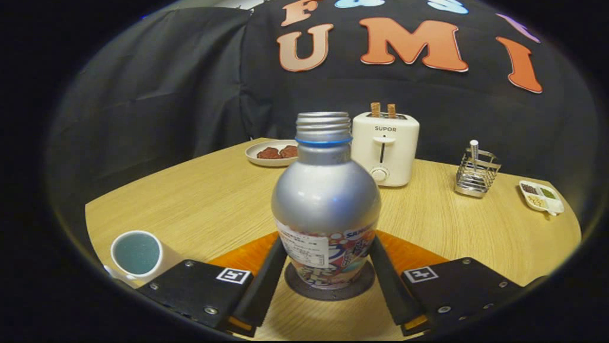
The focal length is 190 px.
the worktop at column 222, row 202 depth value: 34.8 centimetres
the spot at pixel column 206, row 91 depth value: 74.0 centimetres
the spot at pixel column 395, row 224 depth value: 27.1 centimetres
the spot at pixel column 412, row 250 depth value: 10.1 centimetres
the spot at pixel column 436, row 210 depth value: 28.1 centimetres
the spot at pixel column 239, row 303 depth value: 6.1 centimetres
